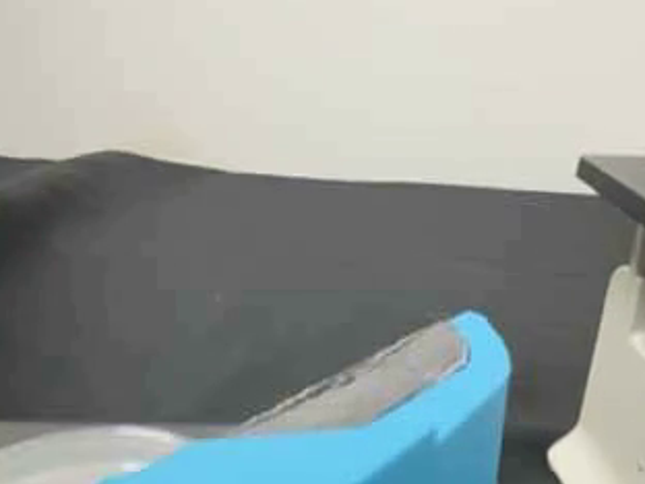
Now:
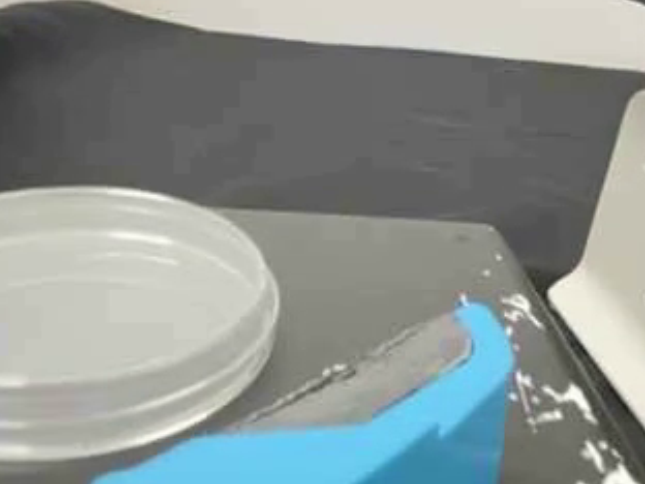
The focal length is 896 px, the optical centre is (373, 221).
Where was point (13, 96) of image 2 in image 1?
[49, 256]
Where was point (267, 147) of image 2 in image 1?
[286, 300]
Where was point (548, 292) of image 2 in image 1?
[548, 453]
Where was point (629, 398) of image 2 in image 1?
out of view
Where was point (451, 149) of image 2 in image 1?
[462, 295]
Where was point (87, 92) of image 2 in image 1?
[118, 247]
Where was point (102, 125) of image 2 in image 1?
[131, 282]
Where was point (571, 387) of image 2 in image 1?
out of view
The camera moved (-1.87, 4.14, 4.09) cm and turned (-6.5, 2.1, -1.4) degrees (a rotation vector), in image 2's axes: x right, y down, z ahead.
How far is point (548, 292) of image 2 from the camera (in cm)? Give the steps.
In image 1: (548, 453)
Lens distortion: small
With the camera's turn undone = (548, 453) rotated by (6.5, -2.1, 1.4) degrees = (506, 350)
Parallax in y = 350 − 292 = 58 px
Pixels from centre = 350 − 221 = 129 px
Depth = (focal length × move down − pixels from centre × move ahead) / parallax = (896 × 4.14 − 129 × 4.09) / 58 = (3709.44 − 527.61) / 58 = 3181.83 / 58 = 54.9 cm
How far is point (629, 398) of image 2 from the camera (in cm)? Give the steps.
In image 1: out of view, so can't triangulate
Depth ≈ 44.9 cm
